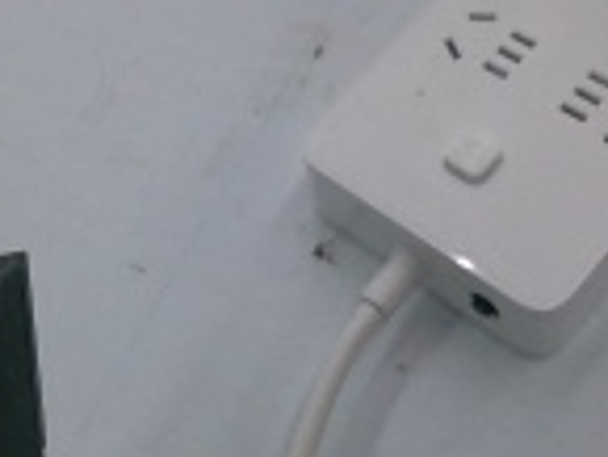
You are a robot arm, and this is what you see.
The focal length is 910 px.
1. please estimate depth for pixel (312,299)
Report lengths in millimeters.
About 265 mm.
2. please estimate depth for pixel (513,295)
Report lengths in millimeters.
About 223 mm.
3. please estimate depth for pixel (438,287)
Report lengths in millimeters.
About 249 mm.
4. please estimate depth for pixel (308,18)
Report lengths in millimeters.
About 320 mm.
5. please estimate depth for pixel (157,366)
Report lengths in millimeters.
About 264 mm.
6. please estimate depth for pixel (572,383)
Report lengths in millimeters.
About 239 mm.
